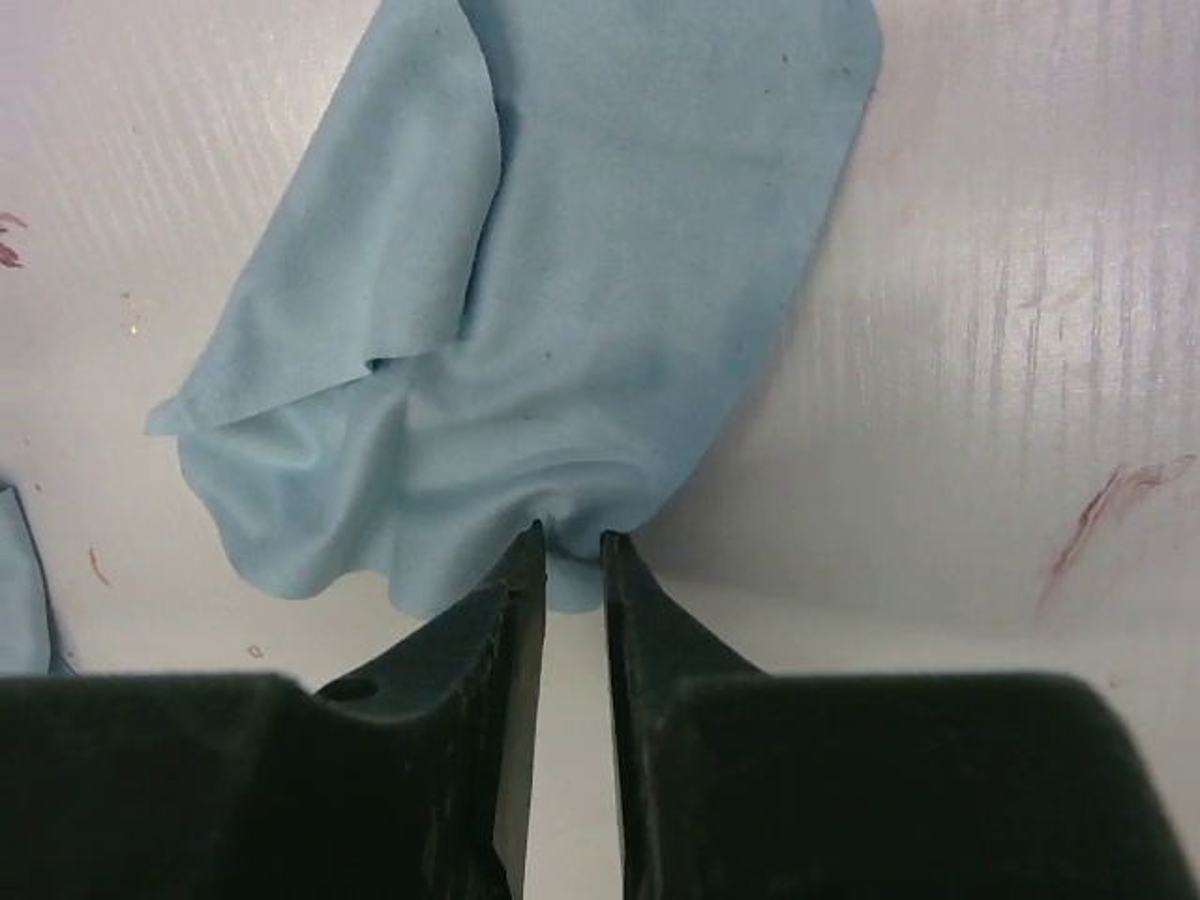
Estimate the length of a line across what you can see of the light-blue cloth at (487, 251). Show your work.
True size ≈ 8.6 cm
Edge pixels: (308, 151), (742, 393)
Size in the image = sqrt((742 - 308)^2 + (393 - 151)^2) = 497 px
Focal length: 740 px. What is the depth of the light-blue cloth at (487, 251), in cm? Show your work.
Distance from the camera = focal length * true size / size in the image = 740 * 8.6 / 497 = 12.8 cm
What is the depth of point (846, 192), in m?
0.111
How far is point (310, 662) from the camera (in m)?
0.195
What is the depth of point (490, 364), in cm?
13.6
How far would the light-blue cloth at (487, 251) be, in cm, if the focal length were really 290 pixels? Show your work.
Distance from the camera = focal length * true size / size in the image = 290 * 8.6 / 497 = 5.0 cm
